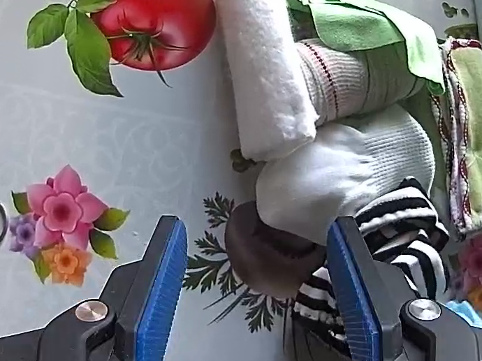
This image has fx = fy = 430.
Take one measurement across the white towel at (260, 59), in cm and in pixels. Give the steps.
Real span ~ 3.4 cm
Edge pixels: (229, 65), (297, 53)
Span in pixels = sqrt((297 - 229)**2 + (65 - 53)**2) = 69 px
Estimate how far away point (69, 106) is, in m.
0.203
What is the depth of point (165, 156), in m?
0.209
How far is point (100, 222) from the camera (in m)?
0.194
